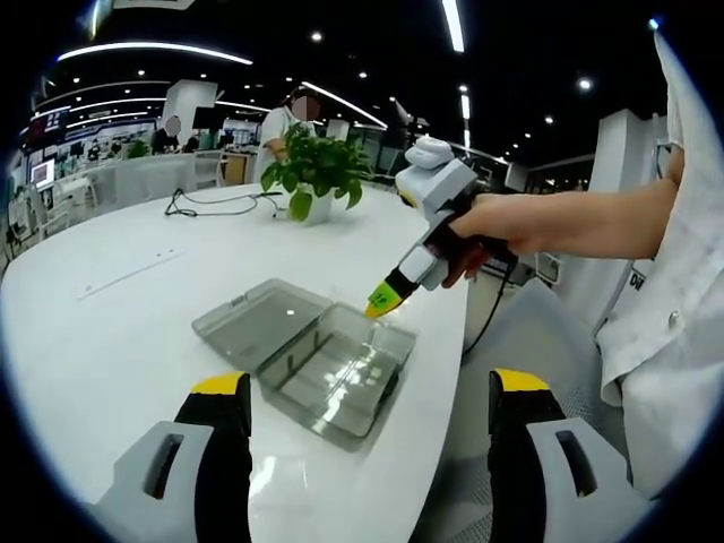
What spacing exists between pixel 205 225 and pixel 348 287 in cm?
46.4

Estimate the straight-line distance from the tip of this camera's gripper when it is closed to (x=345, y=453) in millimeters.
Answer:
130

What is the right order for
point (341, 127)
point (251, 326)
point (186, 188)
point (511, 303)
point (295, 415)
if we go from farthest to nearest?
point (341, 127)
point (186, 188)
point (511, 303)
point (251, 326)
point (295, 415)

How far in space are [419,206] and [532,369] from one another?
0.235 metres

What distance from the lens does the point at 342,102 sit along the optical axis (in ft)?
14.204

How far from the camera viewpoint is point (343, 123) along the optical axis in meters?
4.659

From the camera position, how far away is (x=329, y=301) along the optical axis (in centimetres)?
32.6

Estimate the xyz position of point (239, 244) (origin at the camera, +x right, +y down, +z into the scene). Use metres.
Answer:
(-0.300, -0.060, 0.500)

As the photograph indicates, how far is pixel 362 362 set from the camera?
28.9cm

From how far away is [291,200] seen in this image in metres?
0.640

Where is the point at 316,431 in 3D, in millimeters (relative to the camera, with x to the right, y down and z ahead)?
(-50, 156, 190)

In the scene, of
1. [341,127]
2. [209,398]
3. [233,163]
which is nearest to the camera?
[209,398]

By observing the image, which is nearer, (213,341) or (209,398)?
(209,398)

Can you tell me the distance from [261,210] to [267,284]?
52.7 cm

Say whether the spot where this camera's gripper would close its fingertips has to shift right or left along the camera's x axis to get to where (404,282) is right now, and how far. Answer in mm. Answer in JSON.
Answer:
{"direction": "right", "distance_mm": 31}

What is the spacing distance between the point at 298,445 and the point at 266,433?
3.2 cm

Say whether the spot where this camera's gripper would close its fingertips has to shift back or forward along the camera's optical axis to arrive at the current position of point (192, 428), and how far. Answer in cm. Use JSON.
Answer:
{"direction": "back", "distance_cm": 6.9}

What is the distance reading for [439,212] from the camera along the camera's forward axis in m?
0.210

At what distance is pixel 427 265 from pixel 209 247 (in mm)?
483

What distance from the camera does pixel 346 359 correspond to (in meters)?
0.289

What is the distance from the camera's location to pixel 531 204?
0.172m

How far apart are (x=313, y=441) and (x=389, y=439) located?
7.6 cm

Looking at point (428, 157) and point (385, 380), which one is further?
point (385, 380)

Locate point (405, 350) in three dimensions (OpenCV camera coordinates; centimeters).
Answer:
(4.7, 9.8, 28.1)

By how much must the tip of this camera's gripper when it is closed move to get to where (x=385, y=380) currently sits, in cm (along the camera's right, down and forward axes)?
(1.8, 7.6, 15.4)

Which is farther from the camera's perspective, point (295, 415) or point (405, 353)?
point (405, 353)

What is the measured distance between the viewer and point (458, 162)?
0.682 feet
